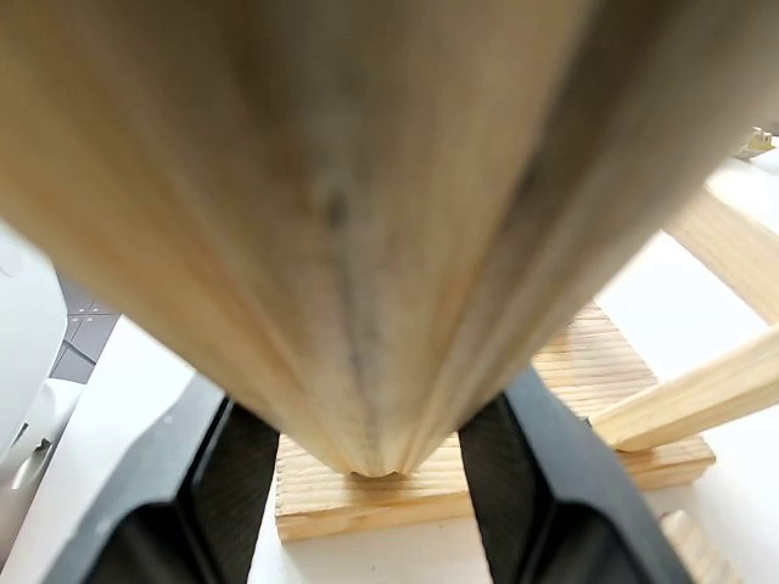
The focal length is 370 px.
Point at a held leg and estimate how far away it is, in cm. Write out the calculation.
Position in the image: (354, 232)
Opposite edges: (26, 237), (649, 237)
Apparent span = 649 - 26 = 623 px
Physical span ≈ 7.6 cm
Distance from the camera = focal length * physical span / apparent span = 370 * 7.6 / 623 = 4.5 cm
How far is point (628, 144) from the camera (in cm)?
3.9
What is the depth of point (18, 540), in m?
0.169
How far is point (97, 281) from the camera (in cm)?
4.8
